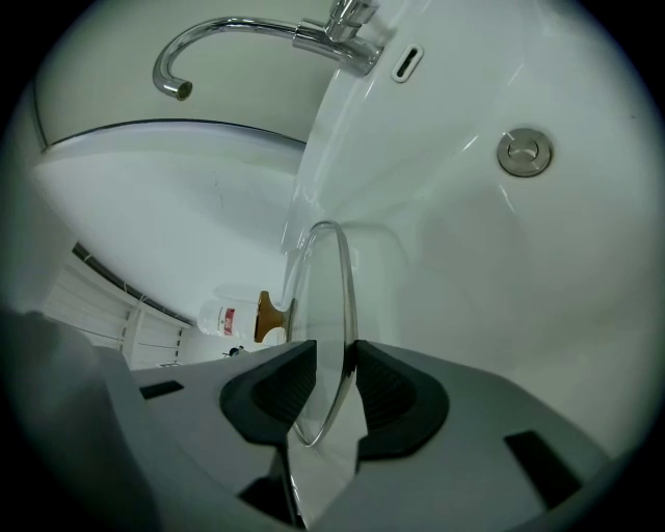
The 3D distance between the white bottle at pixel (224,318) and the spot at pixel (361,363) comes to 118.1 cm.
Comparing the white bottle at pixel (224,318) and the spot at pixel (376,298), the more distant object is the white bottle at pixel (224,318).
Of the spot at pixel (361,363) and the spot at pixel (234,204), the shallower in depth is the spot at pixel (361,363).
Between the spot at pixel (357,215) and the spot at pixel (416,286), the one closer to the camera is the spot at pixel (416,286).
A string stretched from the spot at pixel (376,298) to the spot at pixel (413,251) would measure 9.4 cm.
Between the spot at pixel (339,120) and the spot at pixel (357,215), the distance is 16.6 cm.
